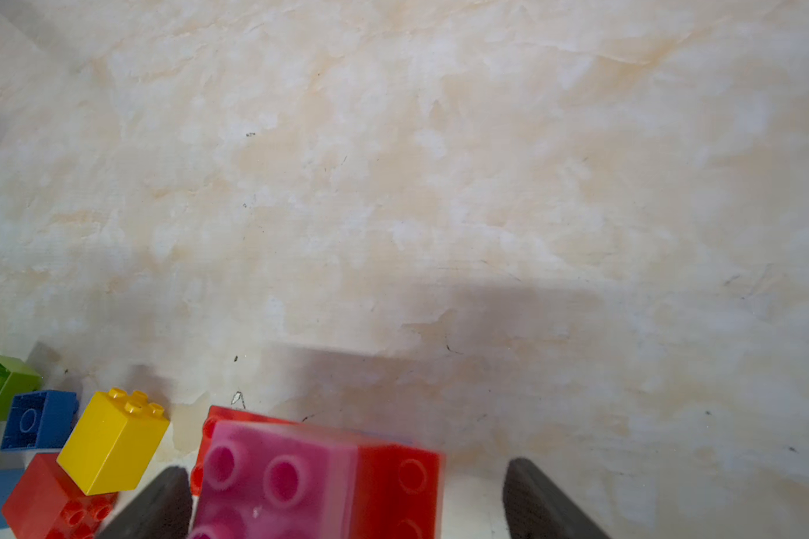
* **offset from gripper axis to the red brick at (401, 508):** 2 centimetres right, 3 centimetres down
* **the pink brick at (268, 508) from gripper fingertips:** 2 centimetres
